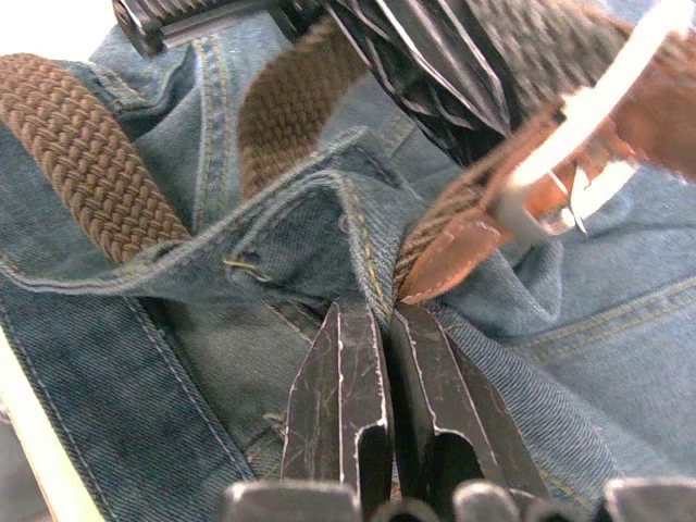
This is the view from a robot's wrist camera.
[request] If I'm looking through this camera, how far away is the surface at (319, 193)? No need to be exact. Don't use digits.
[reply] ten centimetres
[request] I'm trying to tell which is farther from the camera, the surface at (378, 306) or the surface at (268, 387).
[reply] the surface at (268, 387)
[request] Looking at this photo, what's the depth of the surface at (278, 111)? No need to be exact. Don't use digits.
[reply] twelve centimetres
[request] Estimate the distance from the camera to the surface at (405, 79). No need to be exact. Don't use digits.
[reply] nine centimetres
[request] Who is nearer to the camera, the surface at (75, 128) or the surface at (157, 36)?
[reply] the surface at (157, 36)
